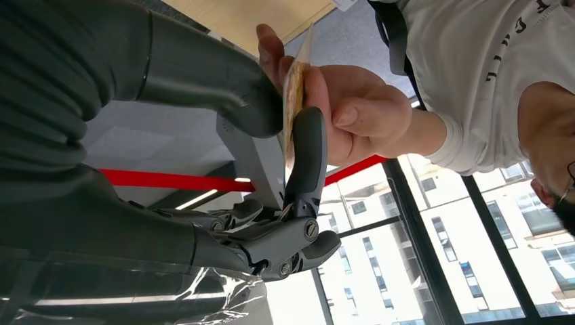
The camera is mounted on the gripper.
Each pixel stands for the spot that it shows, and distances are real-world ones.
distance from the point at [496, 75] to the point at [411, 32] is roughly 26 cm
Of the point at [414, 205] and the point at [316, 275], the one sitting further away is the point at [316, 275].
The point at [411, 32] sits 78 cm from the camera.
The photo places the point at [430, 245] at a depth of 279 cm.
